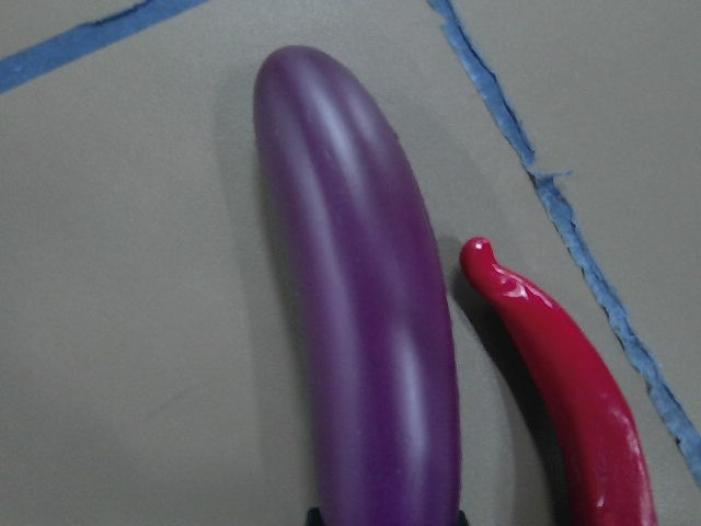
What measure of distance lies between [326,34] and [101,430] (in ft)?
0.47

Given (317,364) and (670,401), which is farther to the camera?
(670,401)

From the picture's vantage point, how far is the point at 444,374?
0.13m

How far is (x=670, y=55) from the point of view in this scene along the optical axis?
187mm

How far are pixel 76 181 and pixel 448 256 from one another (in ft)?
0.39

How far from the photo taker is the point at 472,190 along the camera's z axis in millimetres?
172

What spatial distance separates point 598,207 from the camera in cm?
17.7

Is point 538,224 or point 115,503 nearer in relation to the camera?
point 115,503

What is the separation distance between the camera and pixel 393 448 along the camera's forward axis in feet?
0.39

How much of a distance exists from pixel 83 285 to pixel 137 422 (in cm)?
4.4

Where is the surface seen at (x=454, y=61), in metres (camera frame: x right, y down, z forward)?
(0.036, -0.070, 0.176)

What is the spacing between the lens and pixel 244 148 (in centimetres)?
16.3

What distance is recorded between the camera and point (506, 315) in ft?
0.51

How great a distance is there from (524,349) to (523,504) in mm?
51

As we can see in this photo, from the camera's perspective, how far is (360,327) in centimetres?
12.4

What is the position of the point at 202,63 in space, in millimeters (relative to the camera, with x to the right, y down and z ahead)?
(-48, -66, 165)

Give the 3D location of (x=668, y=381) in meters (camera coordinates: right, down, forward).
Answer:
(0.108, 0.039, 0.173)

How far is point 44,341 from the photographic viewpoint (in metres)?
0.15

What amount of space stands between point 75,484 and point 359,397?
0.300 ft

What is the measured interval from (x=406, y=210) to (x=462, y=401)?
69 millimetres

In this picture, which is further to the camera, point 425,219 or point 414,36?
point 414,36
